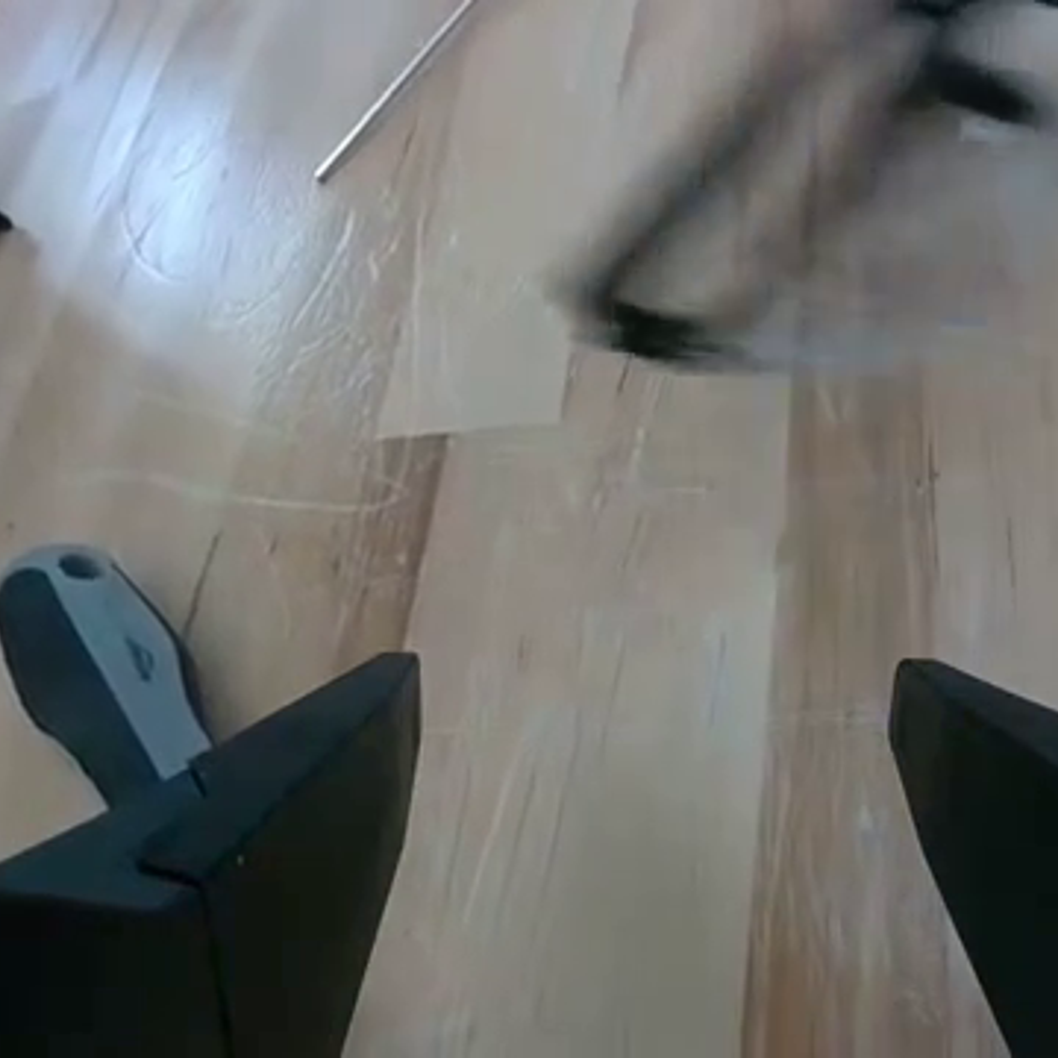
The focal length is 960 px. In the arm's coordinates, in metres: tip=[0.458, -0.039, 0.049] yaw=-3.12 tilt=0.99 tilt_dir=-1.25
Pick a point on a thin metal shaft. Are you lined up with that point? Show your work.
Thin metal shaft: pixel (365, 121)
Going straight down, the gripper lands at: (755, 806)
Gap right in the picture ≈ -0.082 m
Gap up in the picture ≈ 0.193 m
Picture right, in the arm's axes = (cos(yaw), sin(yaw)) = (cos(-3.12), sin(-3.12)) = (-1.000, -0.022)
Picture up, in the arm's axes = (-sin(yaw), cos(yaw)) = (0.022, -1.000)
Move = gap right * picture right + gap up * picture up = -0.082 * (-1.000, -0.022) + 0.193 * (0.022, -1.000) = (0.086, -0.191) m
Target = tip + move = (0.458, -0.039) + (0.086, -0.191) = (0.544, -0.230) m
Distance to move = sqrt(0.086^2 + (-0.191)^2) = 0.209 m
Lined up (within 0.02 m)? 0.209 >= 0.02, so no
